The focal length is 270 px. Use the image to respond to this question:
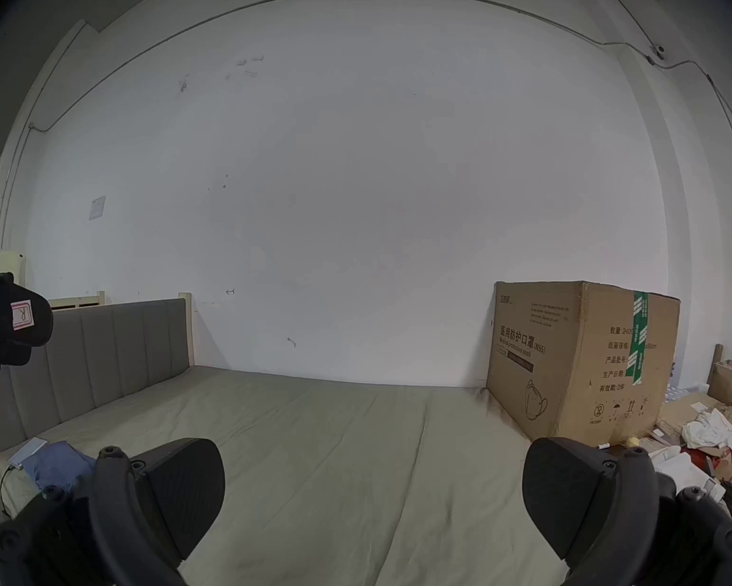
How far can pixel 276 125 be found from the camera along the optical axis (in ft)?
3.931

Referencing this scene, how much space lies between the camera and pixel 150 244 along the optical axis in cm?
126.1

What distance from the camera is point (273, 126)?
1200mm

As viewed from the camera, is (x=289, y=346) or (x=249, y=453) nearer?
(x=249, y=453)

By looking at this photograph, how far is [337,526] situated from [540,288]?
33.85 inches

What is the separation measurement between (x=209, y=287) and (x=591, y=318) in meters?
1.558

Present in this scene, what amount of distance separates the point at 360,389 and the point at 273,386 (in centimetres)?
37.3

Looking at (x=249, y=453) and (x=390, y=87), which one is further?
(x=390, y=87)

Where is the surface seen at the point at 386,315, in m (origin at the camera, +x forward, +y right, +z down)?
(1.179, 0.092, 0.101)

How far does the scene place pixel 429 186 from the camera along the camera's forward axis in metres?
1.152

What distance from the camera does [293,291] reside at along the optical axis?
120.6cm

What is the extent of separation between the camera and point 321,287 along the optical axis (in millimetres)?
1197

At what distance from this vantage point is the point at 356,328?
46.81 inches

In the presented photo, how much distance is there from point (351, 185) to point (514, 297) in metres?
0.851

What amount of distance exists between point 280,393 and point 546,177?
1.615m

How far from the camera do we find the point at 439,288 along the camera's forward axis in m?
1.161

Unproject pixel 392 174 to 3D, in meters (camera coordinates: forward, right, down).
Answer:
(1.163, 0.119, -0.548)

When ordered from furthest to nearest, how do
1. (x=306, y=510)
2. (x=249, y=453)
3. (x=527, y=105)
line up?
(x=527, y=105)
(x=249, y=453)
(x=306, y=510)

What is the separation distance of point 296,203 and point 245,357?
786 mm

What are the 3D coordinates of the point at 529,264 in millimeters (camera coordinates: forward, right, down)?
(1122, 775, -149)

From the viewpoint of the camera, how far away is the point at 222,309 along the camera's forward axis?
123.2 cm

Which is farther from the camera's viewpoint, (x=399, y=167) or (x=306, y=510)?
(x=399, y=167)

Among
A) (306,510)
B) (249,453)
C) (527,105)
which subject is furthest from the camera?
(527,105)
